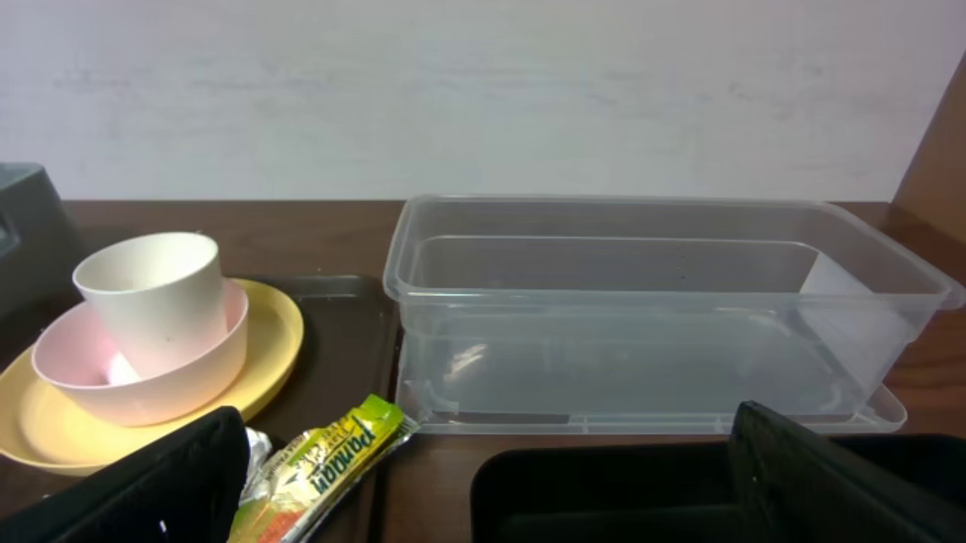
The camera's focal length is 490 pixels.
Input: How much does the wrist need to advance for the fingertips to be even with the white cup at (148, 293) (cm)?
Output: 16.7 centimetres.
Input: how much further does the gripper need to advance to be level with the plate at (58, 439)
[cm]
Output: Something like 14.3 centimetres.
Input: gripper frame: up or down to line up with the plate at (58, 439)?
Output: For pointing at the plate at (58, 439), the required vertical shift in the gripper frame is down.
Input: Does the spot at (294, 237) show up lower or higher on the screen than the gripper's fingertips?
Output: The spot at (294, 237) is higher in the photo.
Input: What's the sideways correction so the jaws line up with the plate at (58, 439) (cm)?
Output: From here, 24.6 centimetres to the left.
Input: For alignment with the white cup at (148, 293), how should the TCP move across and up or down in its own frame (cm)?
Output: It's 18.5 centimetres to the left and 5.4 centimetres down.
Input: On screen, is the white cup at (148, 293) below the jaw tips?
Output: No.
